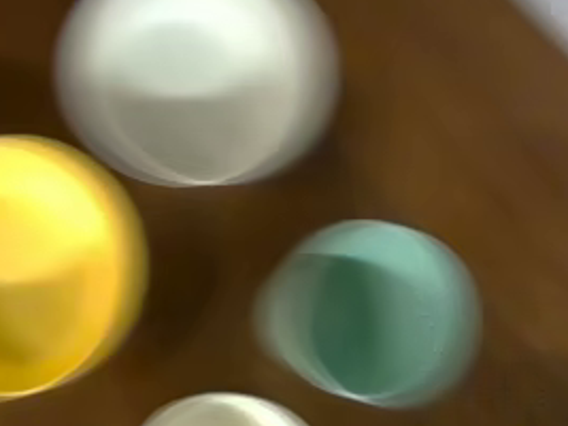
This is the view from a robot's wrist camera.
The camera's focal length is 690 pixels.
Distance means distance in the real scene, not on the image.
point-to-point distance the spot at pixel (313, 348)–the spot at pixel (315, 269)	43 millimeters
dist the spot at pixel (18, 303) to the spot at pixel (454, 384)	243 millimeters
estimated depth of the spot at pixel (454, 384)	402 millimeters
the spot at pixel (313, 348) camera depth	380 millimeters
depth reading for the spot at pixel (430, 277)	384 millimeters
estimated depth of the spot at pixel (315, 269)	389 millimeters
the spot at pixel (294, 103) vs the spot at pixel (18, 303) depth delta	62 millimeters
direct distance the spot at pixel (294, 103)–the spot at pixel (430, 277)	120 millimeters
